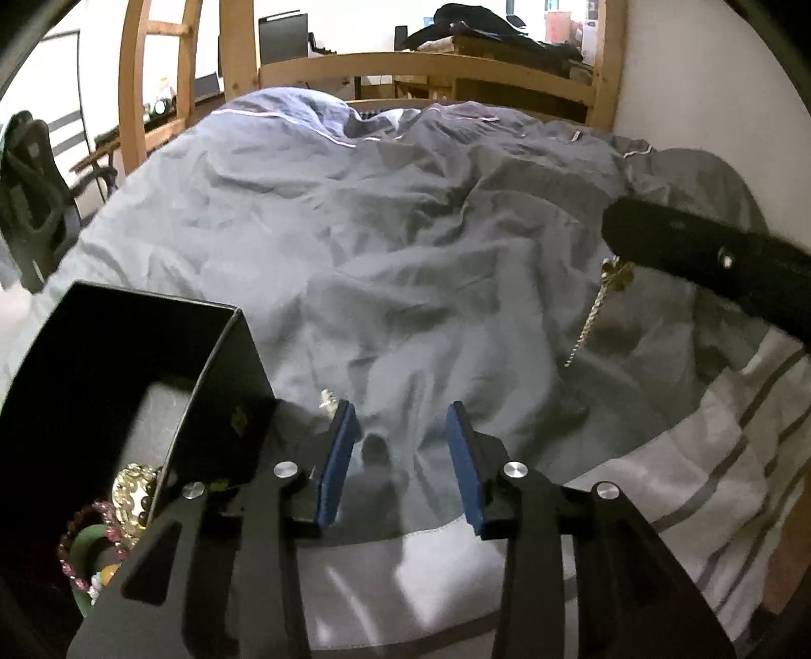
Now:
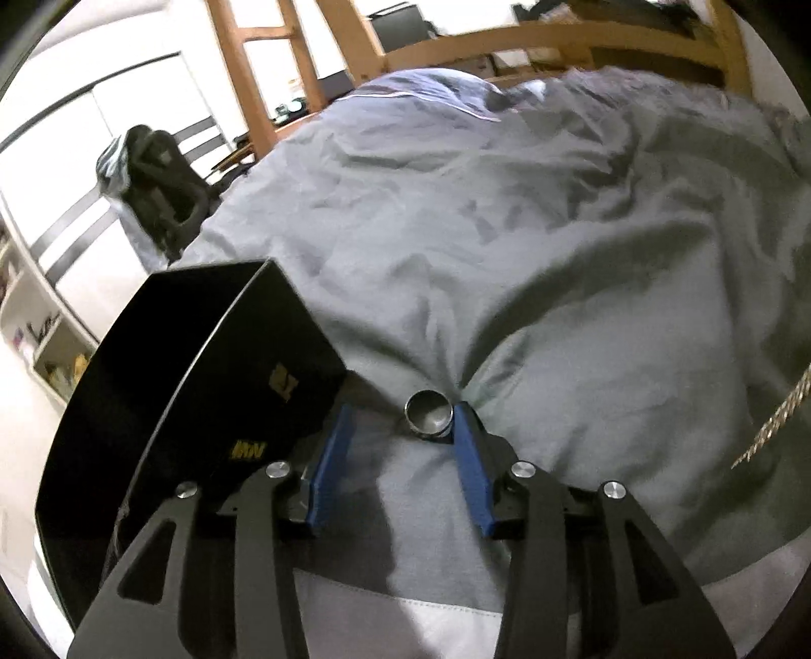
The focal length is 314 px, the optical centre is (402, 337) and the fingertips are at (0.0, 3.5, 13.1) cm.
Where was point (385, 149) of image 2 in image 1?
[253, 173]
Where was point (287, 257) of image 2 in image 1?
[165, 272]
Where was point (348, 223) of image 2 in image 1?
[219, 243]
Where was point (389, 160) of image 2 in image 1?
[256, 184]
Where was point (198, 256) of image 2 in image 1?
[80, 268]
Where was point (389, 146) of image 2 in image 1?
[256, 169]
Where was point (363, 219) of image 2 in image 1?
[232, 240]
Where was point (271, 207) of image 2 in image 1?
[147, 223]
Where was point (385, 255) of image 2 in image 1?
[253, 274]
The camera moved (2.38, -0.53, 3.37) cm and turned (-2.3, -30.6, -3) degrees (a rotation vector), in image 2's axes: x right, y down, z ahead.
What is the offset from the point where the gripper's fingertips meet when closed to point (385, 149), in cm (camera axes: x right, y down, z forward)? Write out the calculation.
Match in image 1: (253, 173)
Lens distortion: too large to triangulate
Estimated depth ≈ 24.7 cm
Right of the camera ≈ -1.6 cm
Down from the camera ≈ -17.0 cm
Offset = (right, down, depth) - fingertips = (-1.6, -17.0, 24.7) - (0.0, 3.5, 13.1) = (-1.6, -20.5, 11.6) cm
Would the fingertips close on that exact spot? no
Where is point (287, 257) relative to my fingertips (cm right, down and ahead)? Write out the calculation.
Match in image 1: (165, 272)
Lens distortion: too large to triangulate
Estimated depth ≈ 17.2 cm
Right of the camera ≈ -6.8 cm
Down from the camera ≈ -4.7 cm
Offset = (right, down, depth) - fingertips = (-6.8, -4.7, 17.2) - (0.0, 3.5, 13.1) = (-6.8, -8.2, 4.1) cm
Would the fingertips close on that exact spot? no
